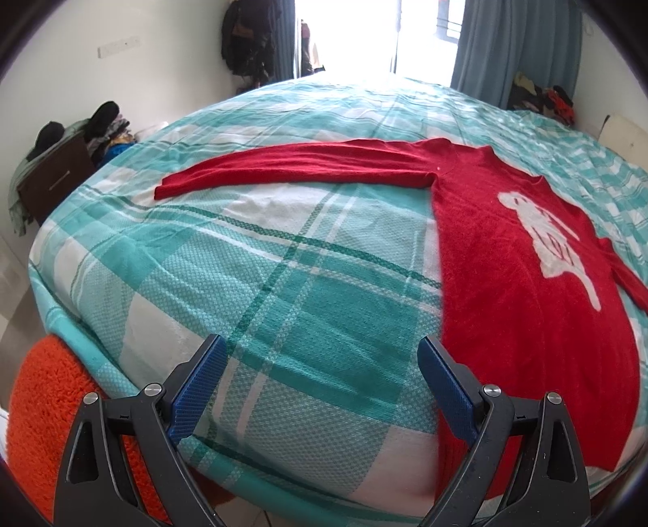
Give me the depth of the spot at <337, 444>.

around 102 mm

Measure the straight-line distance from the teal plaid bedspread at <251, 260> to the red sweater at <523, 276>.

around 211 mm

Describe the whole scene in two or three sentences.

A long-sleeved garment in red with a pale design on the front lies spread out on a bed with a teal and white plaid cover. Two dark gripper fingers with blue pads reach in from the bottom of the view. Behind the bed are a bright window with blue-grey curtains and some piles of clothes or other soft items.

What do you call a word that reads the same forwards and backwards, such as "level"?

A word that reads the same in both directions is called a palindrome.

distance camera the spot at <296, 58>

around 1993 mm

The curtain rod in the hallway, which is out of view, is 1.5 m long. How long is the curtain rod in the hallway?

The curtain rod in the hallway is 1.5 m long.

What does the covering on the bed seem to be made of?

It seems to be made of woven or printed fabric.

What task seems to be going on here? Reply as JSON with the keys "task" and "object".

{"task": "folding or handling clothing", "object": "red long-sleeved top"}

